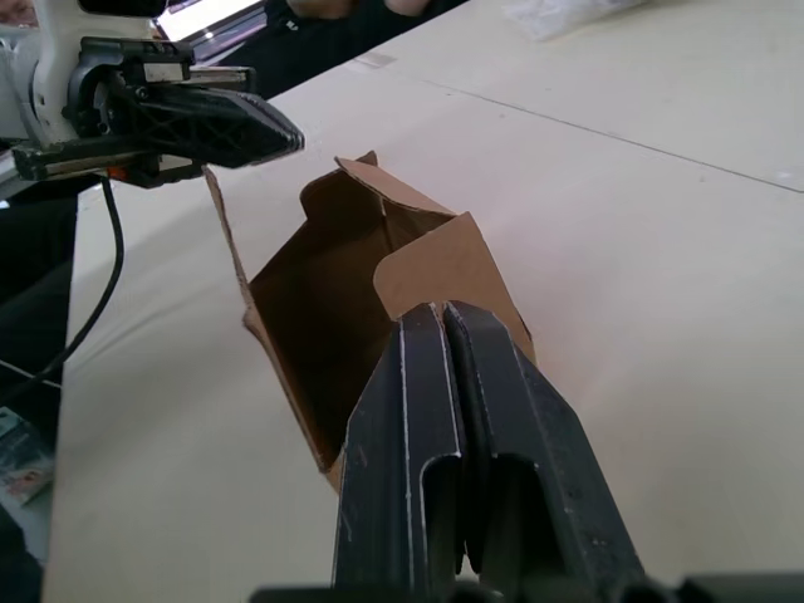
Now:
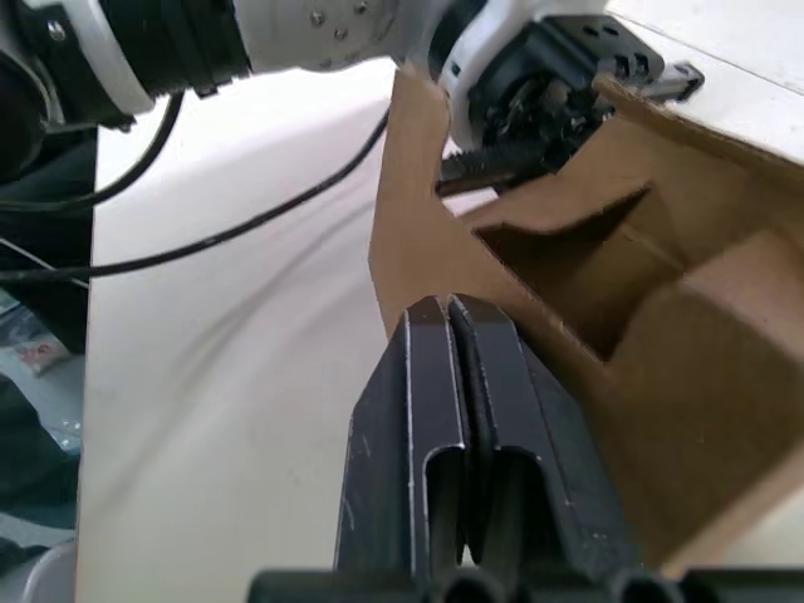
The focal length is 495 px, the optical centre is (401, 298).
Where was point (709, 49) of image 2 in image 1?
[560, 122]
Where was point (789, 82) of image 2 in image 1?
[616, 140]
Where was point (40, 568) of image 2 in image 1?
out of view
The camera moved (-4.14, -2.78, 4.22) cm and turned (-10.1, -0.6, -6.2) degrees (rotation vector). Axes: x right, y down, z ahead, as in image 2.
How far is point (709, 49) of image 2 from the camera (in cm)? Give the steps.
Match in image 1: (560, 122)
Lens distortion: small
Without the rotation = (560, 122) rotated by (10.1, 0.6, 6.2) degrees = (604, 36)
Shift in x = 604 − 709 = -105 px
Pixels from centre = 604 − 401 = 203 px
Depth = (focal length × move right − pixels from centre × move ahead) / shift = (495 × (-4.14) − 203 × 4.22) / (-105) = (-2049.3 − 856.66) / (-105) = -2905.96 / (-105) = 27.7 cm
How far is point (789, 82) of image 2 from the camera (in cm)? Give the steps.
Match in image 1: (616, 140)
Lens distortion: small
Without the rotation = (616, 140) rotated by (10.1, 0.6, 6.2) degrees = (660, 63)
Shift in x = 660 − 789 = -129 px
Pixels from centre = 660 − 401 = 259 px
Depth = (focal length × move right − pixels from centre × move ahead) / shift = (495 × (-4.14) − 259 × 4.22) / (-129) = (-2049.3 − 1092.98) / (-129) = -3142.28 / (-129) = 24.4 cm
